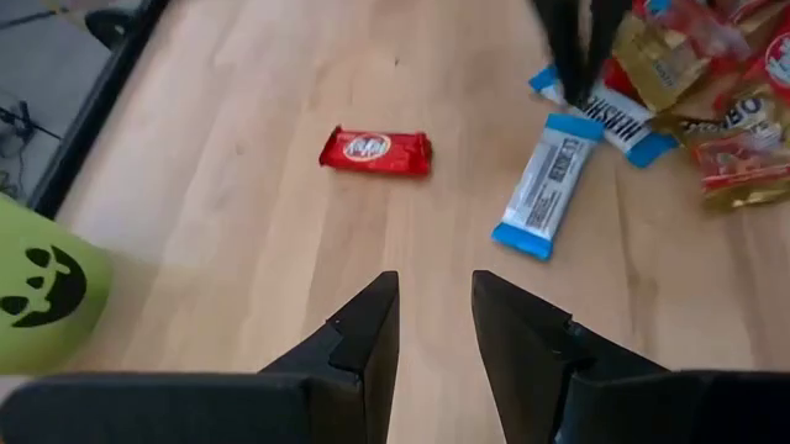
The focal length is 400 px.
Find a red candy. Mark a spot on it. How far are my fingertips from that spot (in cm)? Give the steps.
Where the fingertips would meet: pixel (434, 295), depth ≈ 11.0 cm
Red candy: pixel (368, 152), depth ≈ 28.4 cm
Forward = object depth − fingertip depth = 28.4 − 11.0 = 17.4 cm
Right of the fingertips ≈ -3.1 cm
Down from the fingertips ≈ -7.1 cm
Total distance = √(forward² + right² + down²) = √(17.4² + (-3.1)² + (-7.1)²) = 19.0 cm
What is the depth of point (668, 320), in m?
0.195
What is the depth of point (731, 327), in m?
0.186
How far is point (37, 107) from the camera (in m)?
2.330
